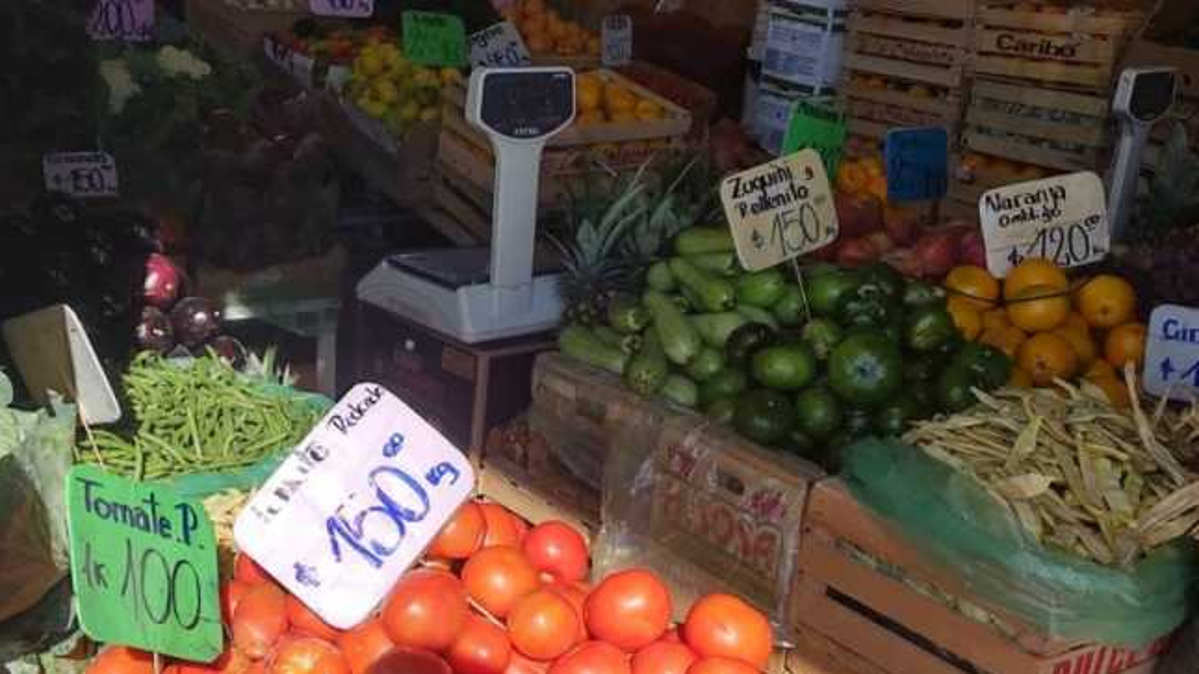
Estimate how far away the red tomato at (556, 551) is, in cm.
245.1
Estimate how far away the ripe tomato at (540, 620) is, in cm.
214.1
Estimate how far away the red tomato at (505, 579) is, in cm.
227.5
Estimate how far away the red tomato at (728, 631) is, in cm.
213.9
